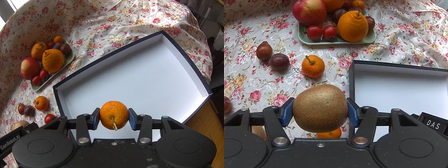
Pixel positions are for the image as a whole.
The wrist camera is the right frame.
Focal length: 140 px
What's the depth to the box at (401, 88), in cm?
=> approx. 26.4 cm
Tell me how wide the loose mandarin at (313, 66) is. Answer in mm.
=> approx. 43 mm
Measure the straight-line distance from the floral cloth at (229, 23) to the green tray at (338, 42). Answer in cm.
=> approx. 31.8 cm
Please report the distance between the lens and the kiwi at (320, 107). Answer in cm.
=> approx. 11.4 cm
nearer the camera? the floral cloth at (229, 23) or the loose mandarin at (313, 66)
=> the loose mandarin
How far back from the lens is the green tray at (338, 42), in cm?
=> approx. 29.2 cm
